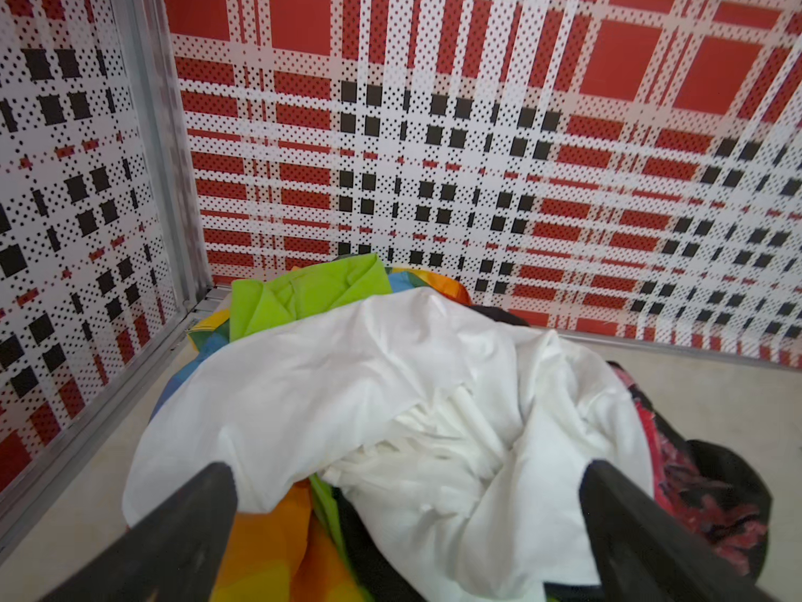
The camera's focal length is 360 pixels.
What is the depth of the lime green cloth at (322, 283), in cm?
38.5
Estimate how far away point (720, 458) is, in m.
0.311
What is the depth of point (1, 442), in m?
0.320
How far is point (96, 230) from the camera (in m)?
0.388
